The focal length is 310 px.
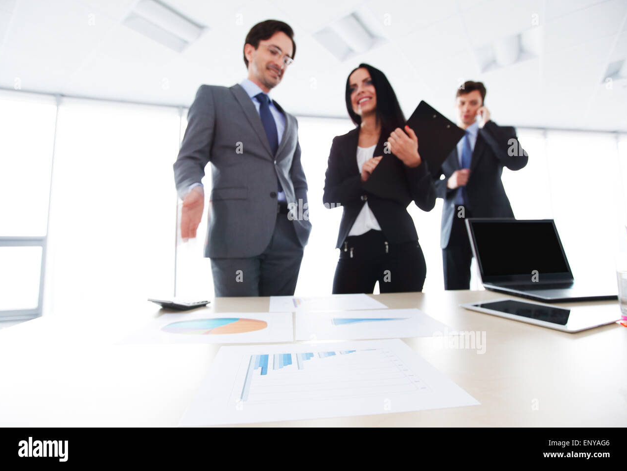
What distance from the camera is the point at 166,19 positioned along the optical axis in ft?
8.25

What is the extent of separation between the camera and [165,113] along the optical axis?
3833 mm

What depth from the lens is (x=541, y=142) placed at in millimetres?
4979

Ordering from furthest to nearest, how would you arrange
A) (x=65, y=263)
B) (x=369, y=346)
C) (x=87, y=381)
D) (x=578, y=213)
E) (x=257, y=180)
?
(x=578, y=213), (x=65, y=263), (x=257, y=180), (x=369, y=346), (x=87, y=381)

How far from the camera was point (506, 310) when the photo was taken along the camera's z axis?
721mm

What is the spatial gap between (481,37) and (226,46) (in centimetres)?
229

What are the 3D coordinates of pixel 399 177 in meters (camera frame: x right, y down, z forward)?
(0.43, -0.29, 1.54)

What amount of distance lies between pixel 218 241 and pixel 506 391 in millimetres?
1214

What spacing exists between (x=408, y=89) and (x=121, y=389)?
3901 millimetres

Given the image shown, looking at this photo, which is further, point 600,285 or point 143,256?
point 143,256

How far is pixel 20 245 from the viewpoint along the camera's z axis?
11.3 ft

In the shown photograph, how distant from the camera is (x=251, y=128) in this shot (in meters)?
1.45

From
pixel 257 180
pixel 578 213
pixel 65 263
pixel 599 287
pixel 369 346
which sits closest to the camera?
pixel 369 346

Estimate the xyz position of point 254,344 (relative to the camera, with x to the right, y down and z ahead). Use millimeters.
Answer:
(-101, 186, 529)

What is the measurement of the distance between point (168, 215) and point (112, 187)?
2.30 ft

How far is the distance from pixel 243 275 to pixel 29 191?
144 inches

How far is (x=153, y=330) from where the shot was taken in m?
0.64

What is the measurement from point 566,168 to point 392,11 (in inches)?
176

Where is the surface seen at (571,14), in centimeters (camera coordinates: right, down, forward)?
(214, -183, 256)

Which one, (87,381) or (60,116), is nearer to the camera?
(87,381)

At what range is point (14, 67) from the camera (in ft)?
9.95

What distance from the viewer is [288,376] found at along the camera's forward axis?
382mm

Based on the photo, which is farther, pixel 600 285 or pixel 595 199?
pixel 595 199
